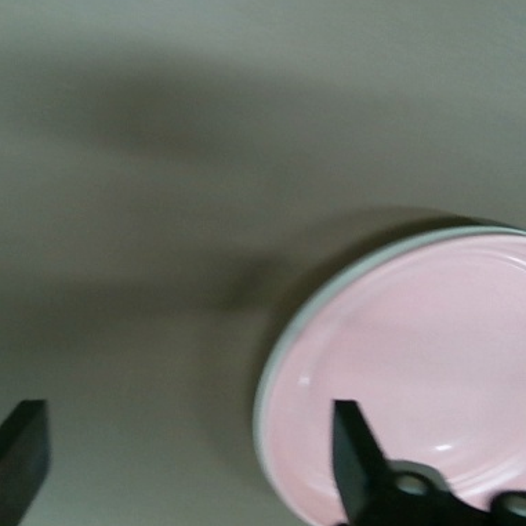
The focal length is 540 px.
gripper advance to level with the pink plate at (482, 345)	11.7 centimetres
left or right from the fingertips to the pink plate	right
